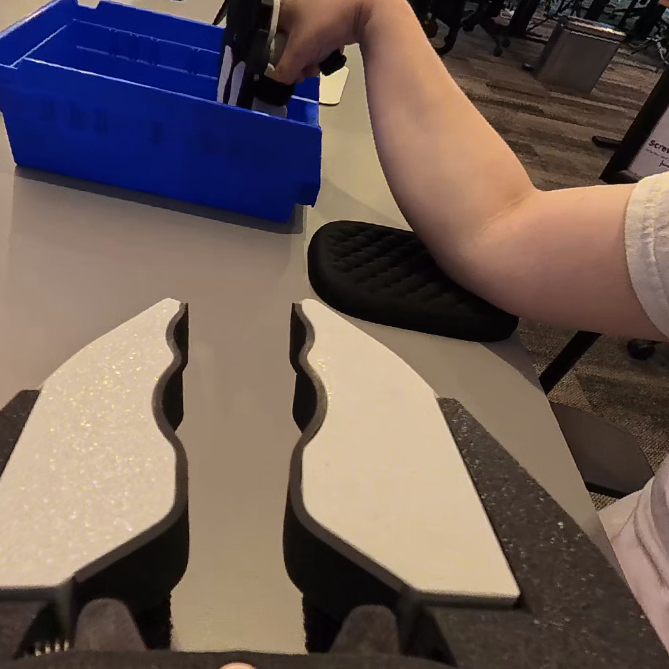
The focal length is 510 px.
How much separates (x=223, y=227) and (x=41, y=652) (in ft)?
1.441

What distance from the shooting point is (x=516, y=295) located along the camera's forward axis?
17.02 inches

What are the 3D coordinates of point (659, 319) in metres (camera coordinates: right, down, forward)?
(0.206, -0.010, 0.383)

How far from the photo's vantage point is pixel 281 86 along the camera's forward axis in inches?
18.86

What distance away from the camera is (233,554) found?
25.9 centimetres

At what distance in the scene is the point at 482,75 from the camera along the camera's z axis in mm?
3824

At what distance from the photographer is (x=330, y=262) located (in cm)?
44.3

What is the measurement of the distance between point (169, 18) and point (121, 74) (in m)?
0.082

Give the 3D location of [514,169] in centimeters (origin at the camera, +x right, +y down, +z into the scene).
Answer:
(13.5, -13.0, 43.6)

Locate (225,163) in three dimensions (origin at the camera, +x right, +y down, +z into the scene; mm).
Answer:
(-100, -152, 444)

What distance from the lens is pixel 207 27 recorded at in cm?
54.6

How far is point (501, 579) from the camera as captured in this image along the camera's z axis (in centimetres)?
6.9

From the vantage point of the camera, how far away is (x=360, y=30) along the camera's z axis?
0.449 meters

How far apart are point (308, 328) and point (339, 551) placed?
0.056 metres

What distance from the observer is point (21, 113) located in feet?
1.306
